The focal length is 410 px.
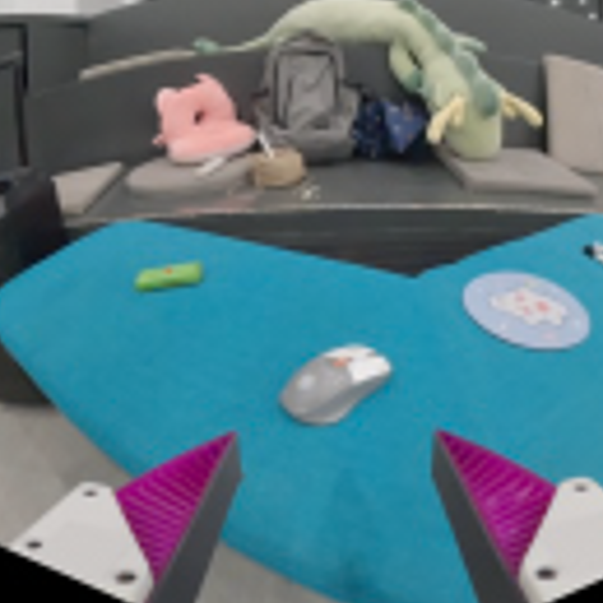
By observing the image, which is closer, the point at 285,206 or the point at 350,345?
the point at 350,345

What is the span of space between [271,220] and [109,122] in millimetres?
915

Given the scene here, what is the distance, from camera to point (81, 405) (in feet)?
1.392

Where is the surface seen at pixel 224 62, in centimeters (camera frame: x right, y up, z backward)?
(-28.6, 82.7, -122.7)

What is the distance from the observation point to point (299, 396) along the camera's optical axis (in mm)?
402

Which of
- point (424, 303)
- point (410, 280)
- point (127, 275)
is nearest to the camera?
point (424, 303)

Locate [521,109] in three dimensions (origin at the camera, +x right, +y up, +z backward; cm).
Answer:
(63.1, 56.1, -95.8)

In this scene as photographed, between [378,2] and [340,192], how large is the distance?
0.794 metres

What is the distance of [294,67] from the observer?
1.128m

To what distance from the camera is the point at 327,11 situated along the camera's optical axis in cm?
120.5

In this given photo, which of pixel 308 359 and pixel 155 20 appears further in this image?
pixel 155 20

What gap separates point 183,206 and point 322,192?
360 mm

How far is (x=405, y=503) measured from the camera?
1.016 feet

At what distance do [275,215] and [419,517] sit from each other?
0.757 m

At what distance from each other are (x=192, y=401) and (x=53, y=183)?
763mm

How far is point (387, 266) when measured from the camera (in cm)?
98.4

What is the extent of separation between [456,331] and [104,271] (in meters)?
0.612

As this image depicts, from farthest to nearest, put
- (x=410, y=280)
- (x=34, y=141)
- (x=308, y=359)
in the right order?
1. (x=34, y=141)
2. (x=410, y=280)
3. (x=308, y=359)

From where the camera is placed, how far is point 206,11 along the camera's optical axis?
5.071 feet

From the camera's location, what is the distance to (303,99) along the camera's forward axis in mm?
1159

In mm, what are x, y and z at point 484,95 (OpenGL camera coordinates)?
(506, 582, -952)

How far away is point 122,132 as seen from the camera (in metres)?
1.339

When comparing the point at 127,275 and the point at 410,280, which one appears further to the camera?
the point at 127,275
